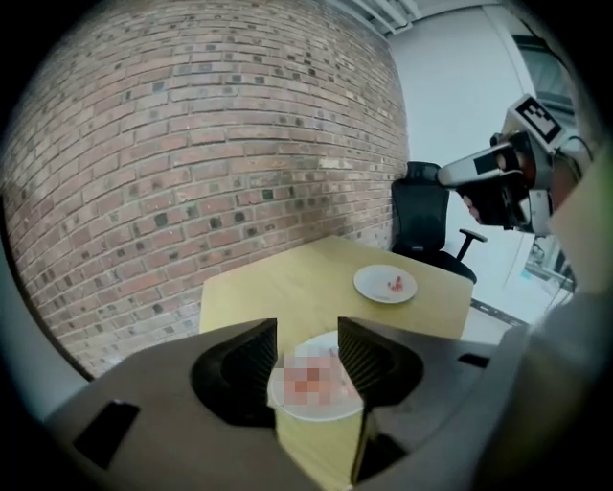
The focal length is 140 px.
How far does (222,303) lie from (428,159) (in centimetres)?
167.6

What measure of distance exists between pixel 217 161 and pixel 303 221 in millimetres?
404

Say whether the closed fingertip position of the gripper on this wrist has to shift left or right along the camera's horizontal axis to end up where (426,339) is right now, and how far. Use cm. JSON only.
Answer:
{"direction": "right", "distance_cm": 4.5}

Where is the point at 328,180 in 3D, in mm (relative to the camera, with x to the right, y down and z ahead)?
(94, -317, 647)

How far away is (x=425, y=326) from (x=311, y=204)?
1.917ft

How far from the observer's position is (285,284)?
1.304 ft

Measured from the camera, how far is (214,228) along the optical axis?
44.4 cm

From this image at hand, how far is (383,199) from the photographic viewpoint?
94.3 centimetres

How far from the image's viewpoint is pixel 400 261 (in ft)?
1.37

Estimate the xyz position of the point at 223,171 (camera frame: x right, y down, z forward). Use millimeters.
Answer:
(-281, -253, 407)

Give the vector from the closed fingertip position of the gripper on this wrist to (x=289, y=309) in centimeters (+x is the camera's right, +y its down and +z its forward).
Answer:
(-4.9, 8.5, 19.6)

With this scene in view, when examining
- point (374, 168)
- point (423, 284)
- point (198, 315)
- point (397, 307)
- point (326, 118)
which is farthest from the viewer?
point (374, 168)

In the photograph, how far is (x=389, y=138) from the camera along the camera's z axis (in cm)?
82.0

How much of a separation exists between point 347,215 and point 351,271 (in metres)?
0.46

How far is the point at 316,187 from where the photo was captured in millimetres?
624

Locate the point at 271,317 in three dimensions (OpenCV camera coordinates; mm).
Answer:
(-79, 152, 288)

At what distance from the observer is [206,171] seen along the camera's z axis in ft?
1.24

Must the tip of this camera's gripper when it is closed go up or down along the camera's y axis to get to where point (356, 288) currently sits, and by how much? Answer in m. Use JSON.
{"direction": "down", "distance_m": 0.043}

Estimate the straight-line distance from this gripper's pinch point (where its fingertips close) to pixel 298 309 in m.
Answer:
0.21

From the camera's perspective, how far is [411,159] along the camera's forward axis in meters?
1.05

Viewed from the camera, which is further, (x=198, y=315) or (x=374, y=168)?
(x=374, y=168)

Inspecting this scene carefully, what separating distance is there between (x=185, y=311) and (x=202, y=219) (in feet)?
1.22

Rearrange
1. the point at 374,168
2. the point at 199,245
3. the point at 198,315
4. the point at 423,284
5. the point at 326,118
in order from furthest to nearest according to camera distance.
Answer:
the point at 374,168 → the point at 326,118 → the point at 198,315 → the point at 199,245 → the point at 423,284

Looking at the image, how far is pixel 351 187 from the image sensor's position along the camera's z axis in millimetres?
741

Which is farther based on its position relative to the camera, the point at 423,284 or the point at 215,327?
the point at 423,284

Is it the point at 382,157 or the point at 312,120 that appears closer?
the point at 312,120

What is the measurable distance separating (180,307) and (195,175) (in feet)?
1.59
